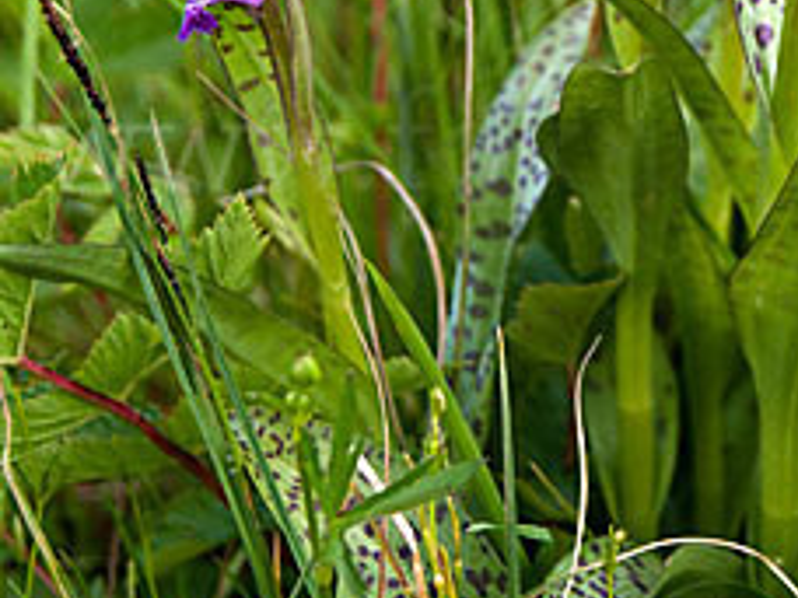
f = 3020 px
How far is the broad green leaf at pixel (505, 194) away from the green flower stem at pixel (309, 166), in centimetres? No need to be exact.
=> 7 centimetres.
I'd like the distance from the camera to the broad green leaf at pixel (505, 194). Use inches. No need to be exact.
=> 20 inches.
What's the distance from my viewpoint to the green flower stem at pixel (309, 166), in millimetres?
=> 435 millimetres.
